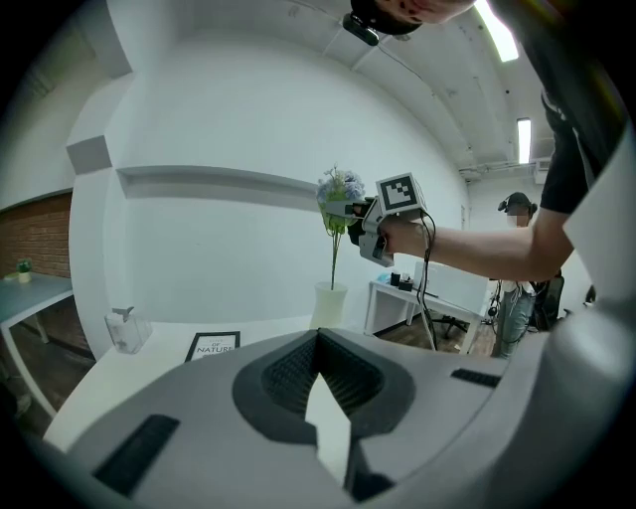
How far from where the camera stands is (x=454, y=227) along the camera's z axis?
88.88 inches

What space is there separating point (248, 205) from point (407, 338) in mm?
2149

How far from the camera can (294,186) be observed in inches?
38.79

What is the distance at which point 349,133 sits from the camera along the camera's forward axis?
103.4 cm

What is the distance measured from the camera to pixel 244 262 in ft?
2.99

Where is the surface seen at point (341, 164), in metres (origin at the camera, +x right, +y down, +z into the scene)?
(0.176, -0.679, 1.024)

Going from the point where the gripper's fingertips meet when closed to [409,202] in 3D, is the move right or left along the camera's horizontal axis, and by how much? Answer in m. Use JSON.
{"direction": "right", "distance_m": 0.134}

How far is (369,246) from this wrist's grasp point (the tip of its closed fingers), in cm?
18.6

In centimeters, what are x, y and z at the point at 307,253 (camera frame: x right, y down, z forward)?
(-7.6, -1.1, 110.1)

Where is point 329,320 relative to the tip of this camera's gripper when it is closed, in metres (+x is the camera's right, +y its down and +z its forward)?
(0.019, 0.100, 0.220)

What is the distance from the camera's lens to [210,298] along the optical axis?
828 millimetres

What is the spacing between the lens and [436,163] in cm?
179.8

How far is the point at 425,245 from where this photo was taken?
21.8cm

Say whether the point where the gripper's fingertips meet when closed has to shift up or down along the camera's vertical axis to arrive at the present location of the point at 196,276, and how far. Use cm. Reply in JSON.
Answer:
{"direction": "down", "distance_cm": 8.6}

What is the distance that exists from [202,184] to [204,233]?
306 millimetres

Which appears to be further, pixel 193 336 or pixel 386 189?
pixel 193 336

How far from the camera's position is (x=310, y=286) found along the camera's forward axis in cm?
114.2

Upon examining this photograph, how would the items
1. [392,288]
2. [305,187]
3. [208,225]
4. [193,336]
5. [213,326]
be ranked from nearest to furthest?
[193,336], [213,326], [208,225], [305,187], [392,288]

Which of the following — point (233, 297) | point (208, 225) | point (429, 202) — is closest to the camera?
point (208, 225)

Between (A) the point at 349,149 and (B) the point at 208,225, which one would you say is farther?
(A) the point at 349,149

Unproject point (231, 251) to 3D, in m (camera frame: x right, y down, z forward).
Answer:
(-0.546, -0.022, 0.868)

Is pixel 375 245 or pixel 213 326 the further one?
pixel 213 326

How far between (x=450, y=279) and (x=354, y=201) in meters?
1.08

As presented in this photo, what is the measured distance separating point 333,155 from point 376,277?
118.2 centimetres

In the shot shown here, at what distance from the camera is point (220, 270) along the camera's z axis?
0.85 metres

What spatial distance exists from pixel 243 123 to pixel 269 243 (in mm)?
788

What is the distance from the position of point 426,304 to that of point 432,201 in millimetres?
1585
